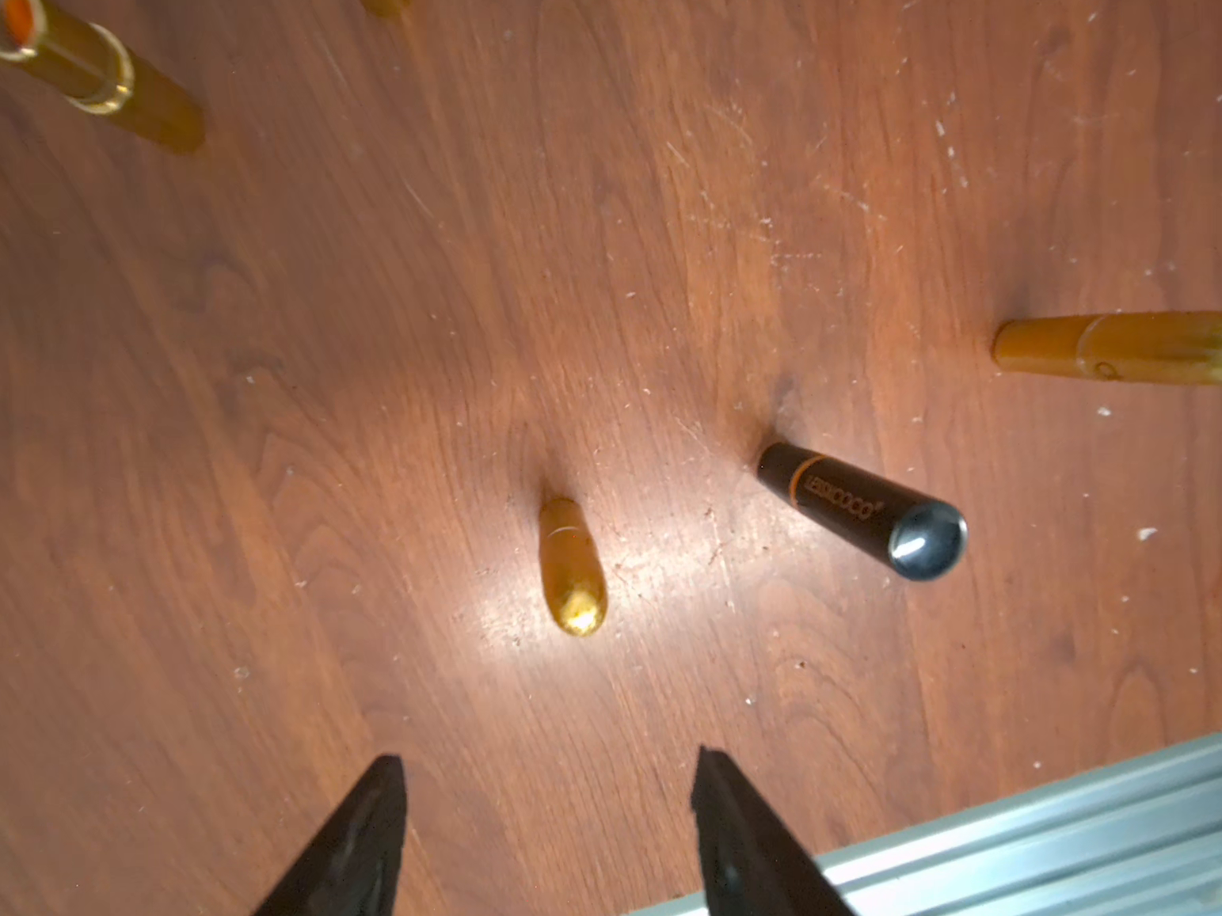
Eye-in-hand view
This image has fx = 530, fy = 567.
Which of the two, the gold lipstick cap at pixel (1081, 351) or the dark tube at pixel (896, 522), is further from the camera? The gold lipstick cap
I'm curious how wide the dark tube at pixel (896, 522) is. Approximately 0.7 in
need distance the gold lipstick cap at pixel (1081, 351) to the dark tube at pixel (896, 522) Approximately 4.0 in
